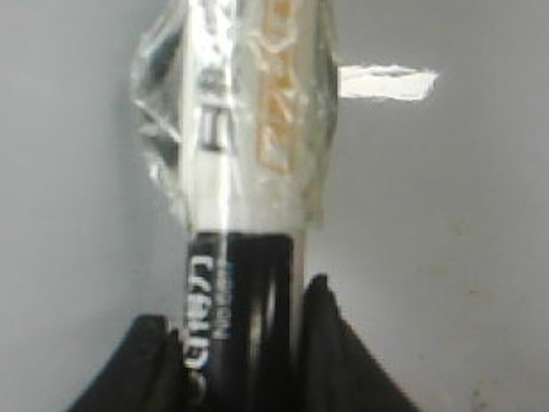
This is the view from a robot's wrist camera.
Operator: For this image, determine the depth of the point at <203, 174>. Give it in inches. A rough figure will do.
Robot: roughly 4 inches
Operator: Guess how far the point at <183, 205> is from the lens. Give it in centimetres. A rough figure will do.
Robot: roughly 12 centimetres
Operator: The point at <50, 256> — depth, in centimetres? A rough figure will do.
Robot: roughly 13 centimetres
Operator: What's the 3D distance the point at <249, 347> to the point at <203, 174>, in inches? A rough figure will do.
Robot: roughly 1 inch
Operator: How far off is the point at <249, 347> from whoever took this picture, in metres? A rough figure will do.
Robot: roughly 0.11 metres
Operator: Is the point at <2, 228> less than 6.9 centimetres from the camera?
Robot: no
